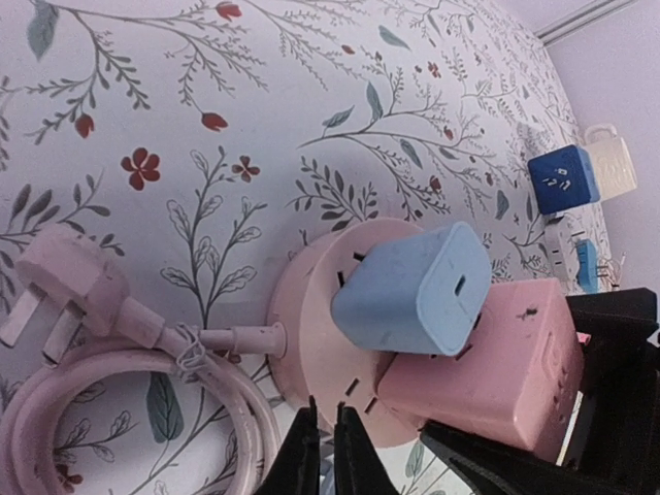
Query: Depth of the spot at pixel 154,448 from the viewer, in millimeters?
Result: About 105 mm.
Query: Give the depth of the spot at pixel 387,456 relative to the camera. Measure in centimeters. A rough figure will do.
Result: About 16 cm.
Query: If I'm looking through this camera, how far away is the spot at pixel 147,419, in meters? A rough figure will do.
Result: About 0.11 m.
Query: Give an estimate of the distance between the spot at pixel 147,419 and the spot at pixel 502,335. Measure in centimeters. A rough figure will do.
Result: About 13 cm.
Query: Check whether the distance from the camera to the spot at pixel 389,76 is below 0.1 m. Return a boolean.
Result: False
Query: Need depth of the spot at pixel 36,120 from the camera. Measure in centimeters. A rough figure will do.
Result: About 10 cm.
